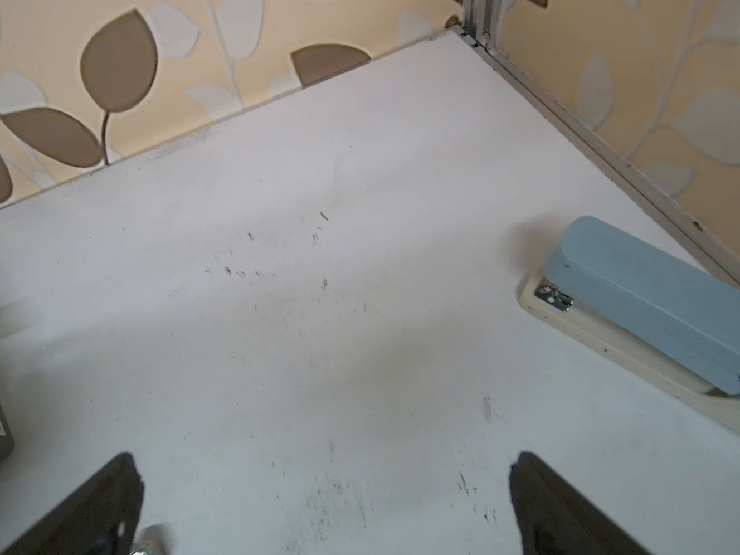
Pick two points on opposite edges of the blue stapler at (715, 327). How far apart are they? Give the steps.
Real span ~ 6.3 cm
Endpoints: (675, 396), (737, 290)
Span in pixels = sqrt((737 - 675)**2 + (396 - 290)**2) = 123 px
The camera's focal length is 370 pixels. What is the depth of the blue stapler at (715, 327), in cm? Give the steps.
Distance from the camera = focal length * real span / span in pixels = 370 * 6.3 / 123 = 19.0 cm
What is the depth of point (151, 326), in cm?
32.6
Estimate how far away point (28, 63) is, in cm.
40.4
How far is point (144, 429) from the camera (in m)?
0.278
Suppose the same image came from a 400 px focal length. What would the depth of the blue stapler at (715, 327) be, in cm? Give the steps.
Distance from the camera = focal length * real span / span in pixels = 400 * 6.3 / 123 = 20.5 cm
